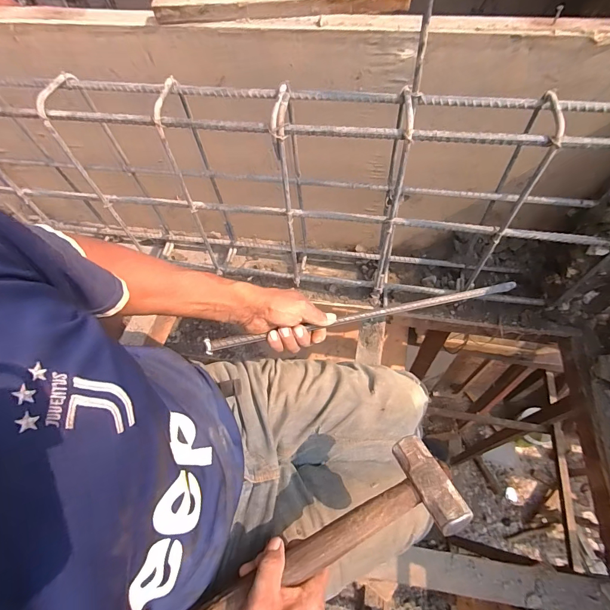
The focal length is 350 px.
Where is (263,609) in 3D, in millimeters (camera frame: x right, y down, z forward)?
(-38, 285, 324)

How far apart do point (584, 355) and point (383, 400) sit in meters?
0.421

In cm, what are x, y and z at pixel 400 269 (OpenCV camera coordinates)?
(20.9, -7.6, 75.2)

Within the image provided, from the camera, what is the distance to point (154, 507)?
285 mm

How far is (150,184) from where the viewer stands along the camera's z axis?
0.766 m

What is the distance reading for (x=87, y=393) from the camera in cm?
22.8

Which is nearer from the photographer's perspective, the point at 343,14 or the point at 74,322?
the point at 74,322

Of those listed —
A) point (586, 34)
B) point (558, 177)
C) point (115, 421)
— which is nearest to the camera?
point (115, 421)

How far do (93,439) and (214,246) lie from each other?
0.654 metres

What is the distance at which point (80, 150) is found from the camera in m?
0.727

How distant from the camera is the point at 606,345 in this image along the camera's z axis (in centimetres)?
59.6

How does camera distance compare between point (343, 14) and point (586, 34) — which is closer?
point (586, 34)

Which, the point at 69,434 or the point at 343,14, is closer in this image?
the point at 69,434

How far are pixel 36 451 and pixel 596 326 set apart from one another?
0.801 meters

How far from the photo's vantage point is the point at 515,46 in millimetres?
446

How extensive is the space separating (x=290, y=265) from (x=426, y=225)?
33.4cm

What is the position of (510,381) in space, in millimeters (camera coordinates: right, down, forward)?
(1355, 506, 2214)

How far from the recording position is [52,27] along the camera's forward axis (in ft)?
1.864

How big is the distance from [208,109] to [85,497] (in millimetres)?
501

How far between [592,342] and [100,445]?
773 mm

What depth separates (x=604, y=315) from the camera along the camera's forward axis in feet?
1.981

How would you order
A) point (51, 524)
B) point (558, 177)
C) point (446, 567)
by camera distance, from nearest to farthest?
point (51, 524) < point (446, 567) < point (558, 177)

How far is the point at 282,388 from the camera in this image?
21.17 inches
